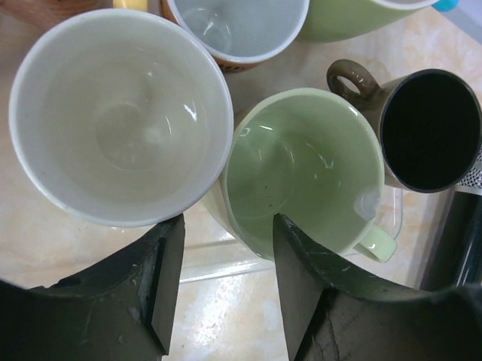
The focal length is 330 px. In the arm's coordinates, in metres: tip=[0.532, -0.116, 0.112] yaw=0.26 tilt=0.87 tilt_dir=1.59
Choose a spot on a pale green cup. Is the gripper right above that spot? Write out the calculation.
Pale green cup: at (303, 172)
Going straight down, the gripper lands at: (192, 203)
Gap right in the picture ≈ 0.066 m
Gap up in the picture ≈ 0.023 m
Picture right, in the arm's axes = (cos(yaw), sin(yaw)) = (cos(0.26), sin(0.26)) = (0.966, 0.257)
Picture up, in the arm's axes = (-sin(yaw), cos(yaw)) = (-0.257, 0.966)
Move = gap right × picture right + gap up × picture up = 0.066 × (0.966, 0.257) + 0.023 × (-0.257, 0.966) = (0.058, 0.039) m
New position = tip + move = (0.532, -0.116) + (0.058, 0.039) = (0.590, -0.077) m
Length of the move = √(0.058² + 0.039²) = 0.070 m
Lined up (within 0.02 m)? 0.070 ≥ 0.02, so no
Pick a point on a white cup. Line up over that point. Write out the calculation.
White cup: at (121, 123)
Going straight down, the gripper lands at: (192, 203)
Gap right in the picture ≈ -0.048 m
Gap up in the picture ≈ 0.054 m
Picture right, in the arm's axes = (cos(yaw), sin(yaw)) = (cos(0.26), sin(0.26)) = (0.966, 0.257)
Picture up, in the arm's axes = (-sin(yaw), cos(yaw)) = (-0.257, 0.966)
Move = gap right × picture right + gap up × picture up = -0.048 × (0.966, 0.257) + 0.054 × (-0.257, 0.966) = (-0.060, 0.040) m
New position = tip + move = (0.532, -0.116) + (-0.060, 0.040) = (0.472, -0.076) m
Length of the move = √((-0.060)² + 0.040²) = 0.072 m
Lined up before moving (within 0.02 m)? 0.072 ≥ 0.02, so no
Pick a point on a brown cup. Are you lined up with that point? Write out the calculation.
Brown cup: at (421, 110)
Going straight down, the gripper lands at: (192, 203)
Gap right in the picture ≈ 0.127 m
Gap up in the picture ≈ 0.060 m
Picture right, in the arm's axes = (cos(yaw), sin(yaw)) = (cos(0.26), sin(0.26)) = (0.966, 0.257)
Picture up, in the arm's axes = (-sin(yaw), cos(yaw)) = (-0.257, 0.966)
Move = gap right × picture right + gap up × picture up = 0.127 × (0.966, 0.257) + 0.060 × (-0.257, 0.966) = (0.107, 0.091) m
New position = tip + move = (0.532, -0.116) + (0.107, 0.091) = (0.639, -0.025) m
Length of the move = √(0.107² + 0.091²) = 0.140 m
Lined up (within 0.02 m)? 0.140 ≥ 0.02, so no
